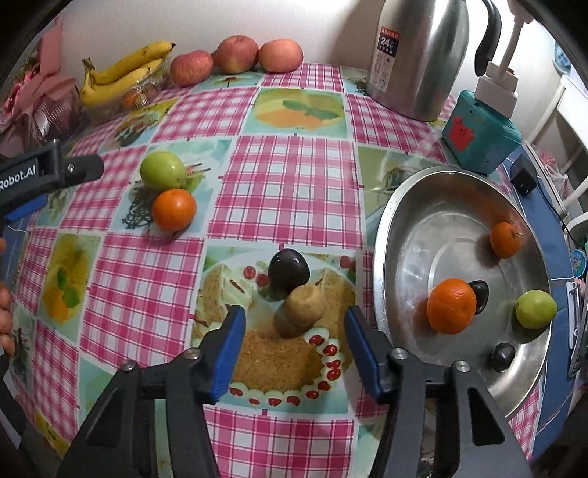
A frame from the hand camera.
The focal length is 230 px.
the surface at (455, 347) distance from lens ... 135 millimeters
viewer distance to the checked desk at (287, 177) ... 193 millimeters
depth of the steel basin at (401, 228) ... 161 millimeters
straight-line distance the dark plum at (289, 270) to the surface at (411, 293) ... 95 millimeters
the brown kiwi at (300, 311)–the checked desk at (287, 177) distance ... 120 millimeters
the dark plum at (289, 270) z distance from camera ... 142 millimeters
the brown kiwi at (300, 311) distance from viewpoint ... 130 millimeters
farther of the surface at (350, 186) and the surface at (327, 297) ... the surface at (350, 186)
